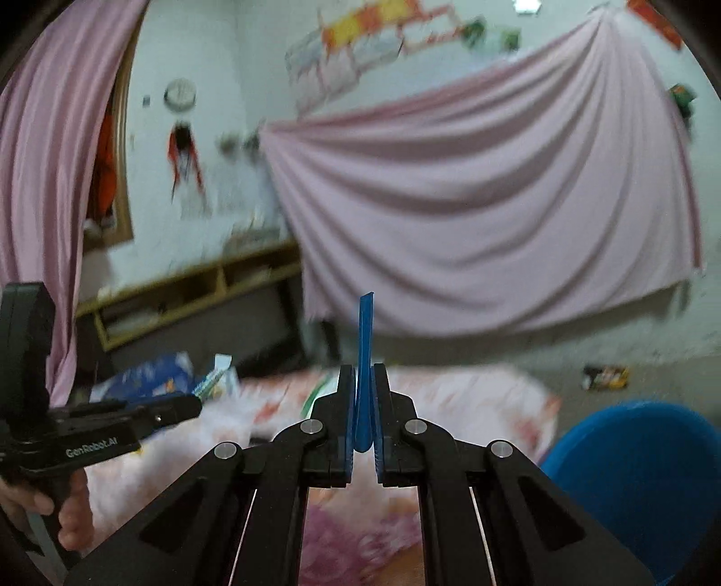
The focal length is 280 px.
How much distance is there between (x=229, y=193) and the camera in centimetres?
135.8

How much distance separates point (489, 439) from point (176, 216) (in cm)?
146.3

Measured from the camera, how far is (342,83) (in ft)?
3.369

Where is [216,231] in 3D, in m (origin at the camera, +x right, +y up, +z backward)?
(-0.752, 0.367, -1.304)

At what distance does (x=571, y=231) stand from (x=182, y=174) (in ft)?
5.674

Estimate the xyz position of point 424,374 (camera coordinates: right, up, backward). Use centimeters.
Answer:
(8.7, -9.7, -34.7)

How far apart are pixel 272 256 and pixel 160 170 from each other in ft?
2.542

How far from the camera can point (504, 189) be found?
825 millimetres

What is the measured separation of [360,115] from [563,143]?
2.690 ft

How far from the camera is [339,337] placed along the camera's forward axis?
5.051 feet

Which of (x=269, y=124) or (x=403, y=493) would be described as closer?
(x=403, y=493)

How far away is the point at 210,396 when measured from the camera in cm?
38.7

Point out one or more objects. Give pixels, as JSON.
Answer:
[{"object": "blue bucket", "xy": [640, 487]}]

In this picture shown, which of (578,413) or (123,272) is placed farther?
(123,272)

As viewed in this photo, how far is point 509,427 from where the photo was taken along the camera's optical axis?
22.8 centimetres

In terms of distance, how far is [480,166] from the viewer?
2.758ft

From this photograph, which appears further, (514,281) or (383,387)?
(514,281)

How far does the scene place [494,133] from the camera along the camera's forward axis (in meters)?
0.768
